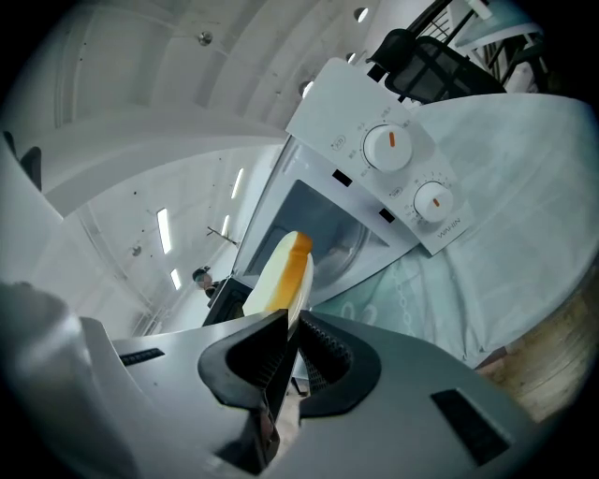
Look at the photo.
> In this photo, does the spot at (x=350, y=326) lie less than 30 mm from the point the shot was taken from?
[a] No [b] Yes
a
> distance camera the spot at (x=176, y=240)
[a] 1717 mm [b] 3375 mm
b
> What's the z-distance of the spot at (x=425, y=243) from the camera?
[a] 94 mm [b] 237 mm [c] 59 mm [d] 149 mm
d
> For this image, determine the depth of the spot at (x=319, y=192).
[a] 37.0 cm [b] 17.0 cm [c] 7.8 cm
b
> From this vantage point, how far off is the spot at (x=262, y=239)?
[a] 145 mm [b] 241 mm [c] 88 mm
b
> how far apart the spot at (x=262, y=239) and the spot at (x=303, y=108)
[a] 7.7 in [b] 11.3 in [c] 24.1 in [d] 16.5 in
a
